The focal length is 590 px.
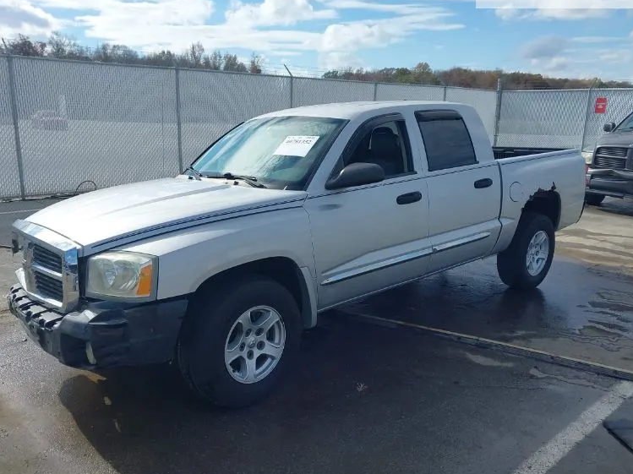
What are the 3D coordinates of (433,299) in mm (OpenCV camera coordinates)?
(1213, 650, 6130)

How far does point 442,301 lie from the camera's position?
6.08 metres

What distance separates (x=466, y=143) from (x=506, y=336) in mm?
1808

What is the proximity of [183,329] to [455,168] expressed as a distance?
9.61ft

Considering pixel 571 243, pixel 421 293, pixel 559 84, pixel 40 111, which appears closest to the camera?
pixel 421 293

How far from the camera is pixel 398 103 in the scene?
5.14 meters

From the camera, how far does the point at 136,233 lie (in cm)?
340

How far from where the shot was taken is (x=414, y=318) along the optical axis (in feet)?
18.1

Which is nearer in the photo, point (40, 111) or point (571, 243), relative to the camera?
point (571, 243)

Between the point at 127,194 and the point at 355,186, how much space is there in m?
1.66

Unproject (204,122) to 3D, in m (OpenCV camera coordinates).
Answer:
(-2.54, -2.59, 13.27)

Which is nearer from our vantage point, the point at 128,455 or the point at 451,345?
the point at 128,455

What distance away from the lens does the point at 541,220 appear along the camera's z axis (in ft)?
20.8

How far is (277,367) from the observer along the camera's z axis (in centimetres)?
393

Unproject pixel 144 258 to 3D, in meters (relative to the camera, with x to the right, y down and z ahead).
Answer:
(-0.95, 0.12, 3.26)

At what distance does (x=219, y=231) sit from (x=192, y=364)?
806mm

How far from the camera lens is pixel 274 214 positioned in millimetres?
3874

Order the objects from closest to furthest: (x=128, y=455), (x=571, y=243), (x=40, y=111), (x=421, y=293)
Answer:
(x=128, y=455) < (x=421, y=293) < (x=571, y=243) < (x=40, y=111)

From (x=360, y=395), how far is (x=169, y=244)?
166cm

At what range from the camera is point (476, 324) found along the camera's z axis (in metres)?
5.38

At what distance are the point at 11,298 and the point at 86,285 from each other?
3.03ft

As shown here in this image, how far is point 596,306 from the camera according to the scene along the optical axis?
6.01 meters

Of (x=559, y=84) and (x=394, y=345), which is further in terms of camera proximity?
(x=559, y=84)
